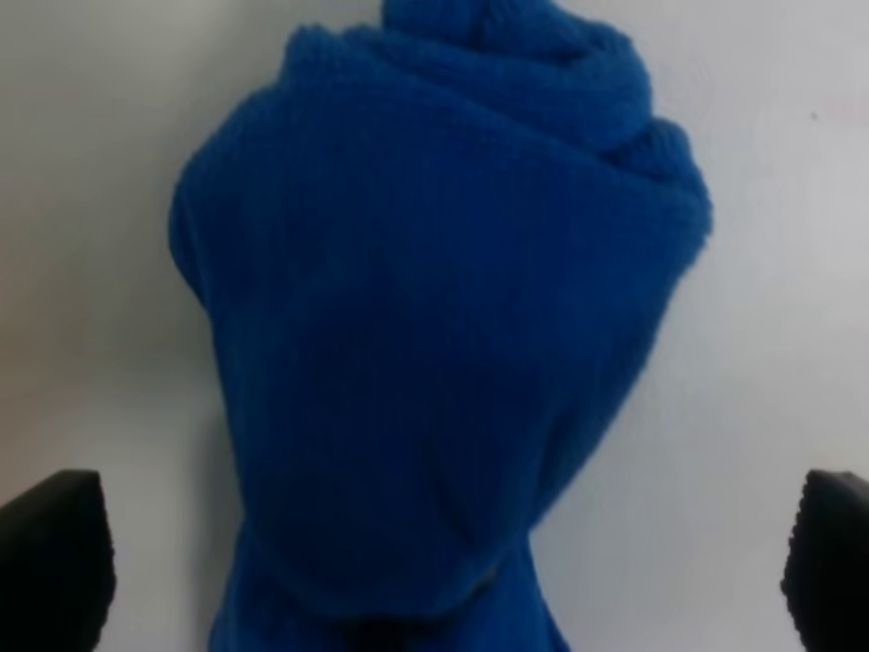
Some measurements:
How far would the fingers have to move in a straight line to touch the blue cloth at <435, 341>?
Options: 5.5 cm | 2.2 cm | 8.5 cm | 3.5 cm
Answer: 3.5 cm
